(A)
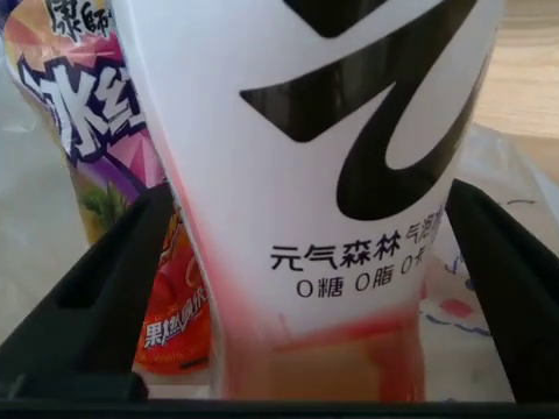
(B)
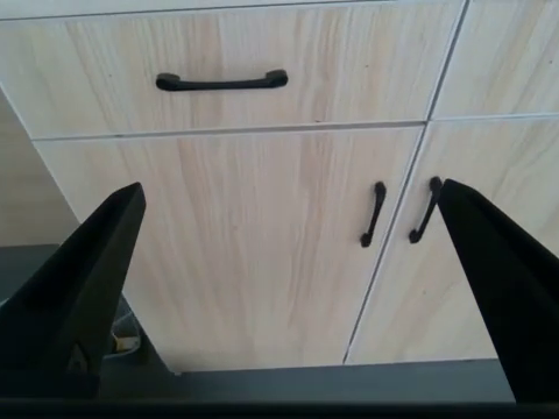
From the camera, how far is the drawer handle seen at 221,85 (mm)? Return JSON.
{"answer_mm": 386}
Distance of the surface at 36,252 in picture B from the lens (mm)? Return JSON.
{"answer_mm": 1273}
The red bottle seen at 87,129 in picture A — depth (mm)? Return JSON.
{"answer_mm": 113}
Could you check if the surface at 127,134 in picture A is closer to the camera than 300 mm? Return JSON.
{"answer": true}
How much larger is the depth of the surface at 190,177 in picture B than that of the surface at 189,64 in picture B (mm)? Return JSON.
{"answer_mm": 127}
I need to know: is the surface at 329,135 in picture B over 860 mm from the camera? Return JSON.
{"answer": false}
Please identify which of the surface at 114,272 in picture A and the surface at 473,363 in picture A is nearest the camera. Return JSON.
{"answer": "surface at 114,272 in picture A"}
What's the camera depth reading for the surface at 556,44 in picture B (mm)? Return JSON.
{"answer_mm": 430}
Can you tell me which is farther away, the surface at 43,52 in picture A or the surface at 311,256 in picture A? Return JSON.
{"answer": "surface at 43,52 in picture A"}
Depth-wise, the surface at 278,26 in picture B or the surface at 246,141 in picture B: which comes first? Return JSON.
{"answer": "surface at 278,26 in picture B"}
